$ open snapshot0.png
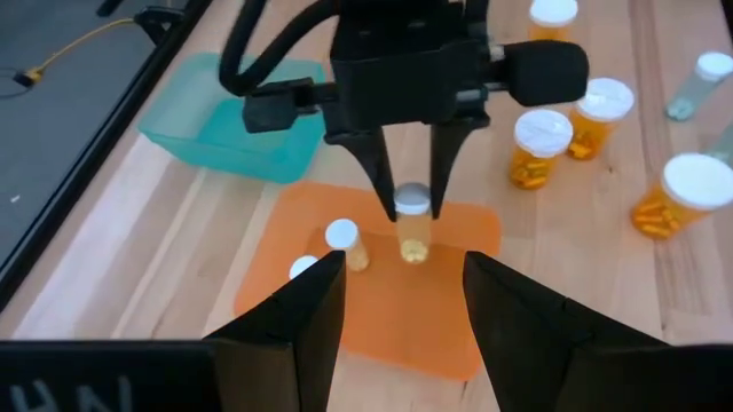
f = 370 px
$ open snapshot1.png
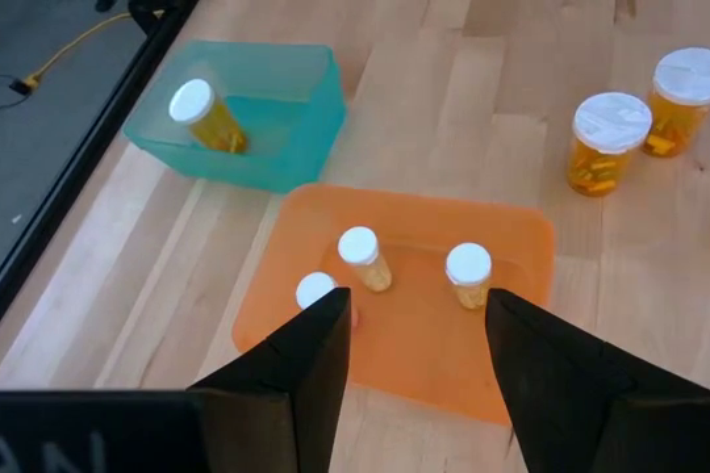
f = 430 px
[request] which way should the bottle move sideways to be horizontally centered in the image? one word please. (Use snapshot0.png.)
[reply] left
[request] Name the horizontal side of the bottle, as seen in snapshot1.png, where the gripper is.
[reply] left
